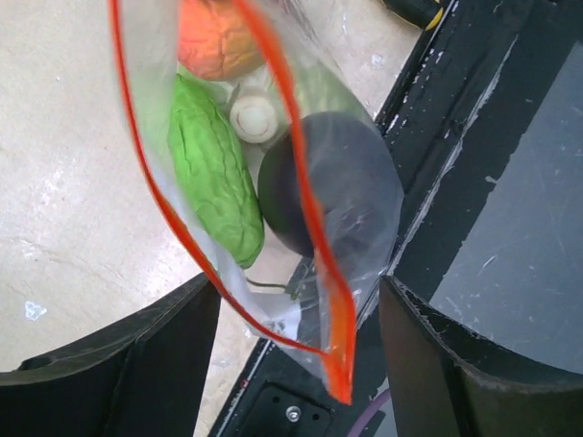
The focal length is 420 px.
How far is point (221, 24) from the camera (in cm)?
22.7
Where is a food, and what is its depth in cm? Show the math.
Position in the image: (213, 177)
Edge pixels: (178, 182), (244, 160)
Size in the image = sqrt((244 - 178)^2 + (182 - 160)^2) = 70 px
Real size: about 3.8 cm
Depth = focal length * real size / size in the image = 420 * 3.8 / 70 = 22.8 cm
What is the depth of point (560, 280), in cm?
39.3
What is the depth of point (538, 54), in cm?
36.3
